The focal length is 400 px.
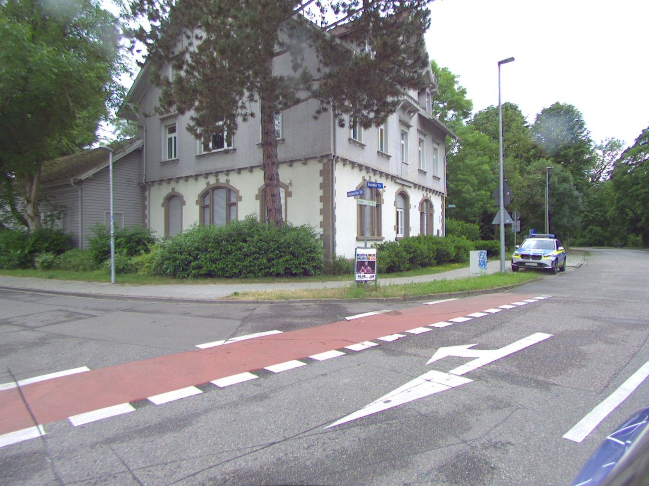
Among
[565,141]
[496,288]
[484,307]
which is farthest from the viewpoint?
[565,141]

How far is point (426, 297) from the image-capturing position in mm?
11016

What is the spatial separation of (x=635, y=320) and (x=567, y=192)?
48129 millimetres

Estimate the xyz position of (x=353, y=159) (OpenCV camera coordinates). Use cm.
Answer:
(127, -355, 1795)

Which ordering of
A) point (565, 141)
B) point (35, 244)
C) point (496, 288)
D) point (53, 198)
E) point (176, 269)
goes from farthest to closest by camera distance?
point (565, 141), point (53, 198), point (35, 244), point (176, 269), point (496, 288)

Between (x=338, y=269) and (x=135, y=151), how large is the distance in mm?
15440

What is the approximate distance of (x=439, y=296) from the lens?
11.3 m

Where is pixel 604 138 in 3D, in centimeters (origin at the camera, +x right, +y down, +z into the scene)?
(4286, -1551, 6484)

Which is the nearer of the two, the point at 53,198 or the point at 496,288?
the point at 496,288

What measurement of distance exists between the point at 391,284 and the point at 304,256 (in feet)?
10.4

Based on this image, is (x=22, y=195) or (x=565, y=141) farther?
(x=565, y=141)

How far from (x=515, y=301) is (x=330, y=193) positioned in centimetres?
859

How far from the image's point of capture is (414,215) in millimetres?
24971

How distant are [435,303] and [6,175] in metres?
24.1

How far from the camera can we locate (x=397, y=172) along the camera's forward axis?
73.3 feet

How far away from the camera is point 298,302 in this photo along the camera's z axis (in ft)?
32.6

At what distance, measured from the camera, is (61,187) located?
71.3 ft

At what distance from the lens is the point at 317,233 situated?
16804 mm

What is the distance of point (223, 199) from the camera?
65.7 ft

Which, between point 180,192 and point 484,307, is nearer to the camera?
point 484,307

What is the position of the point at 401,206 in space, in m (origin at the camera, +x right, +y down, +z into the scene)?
(4.46, -2.06, 23.87)

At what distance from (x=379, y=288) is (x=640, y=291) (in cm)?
722

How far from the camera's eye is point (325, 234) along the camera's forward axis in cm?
1667
